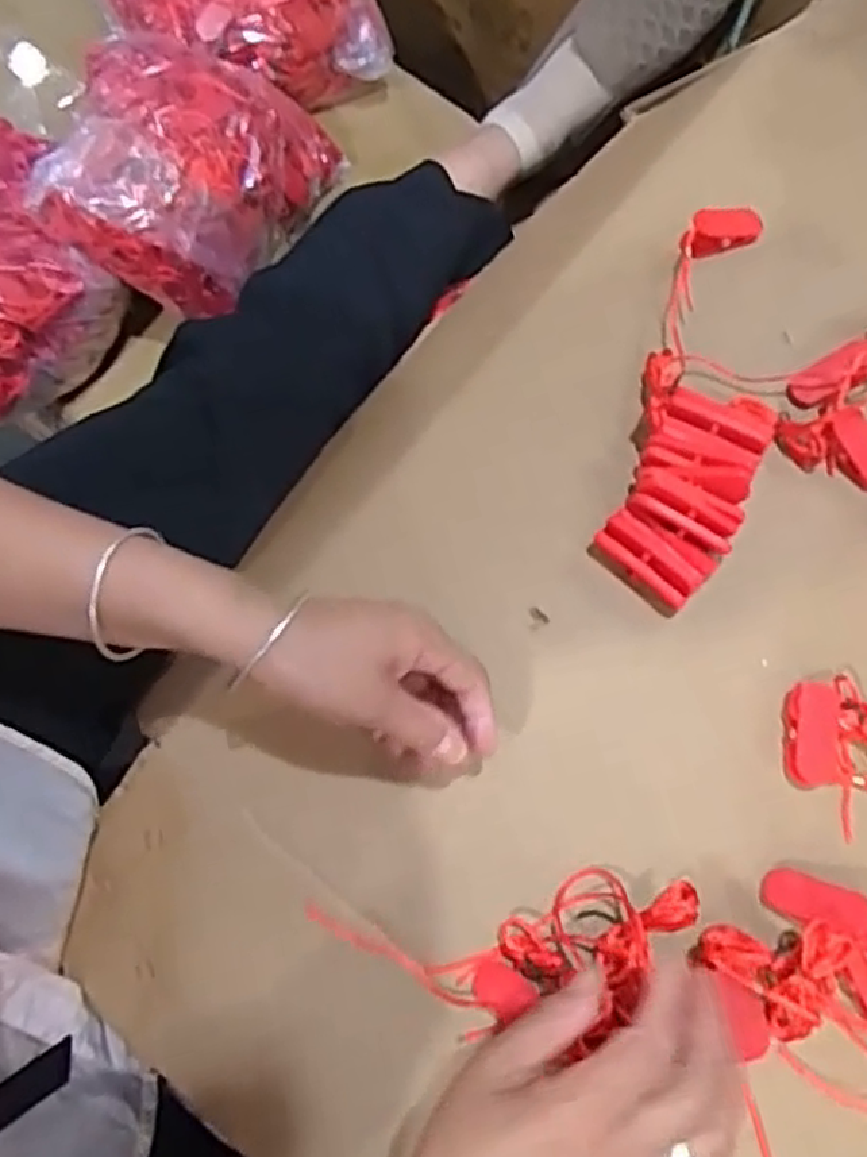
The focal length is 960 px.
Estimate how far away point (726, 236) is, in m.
0.57
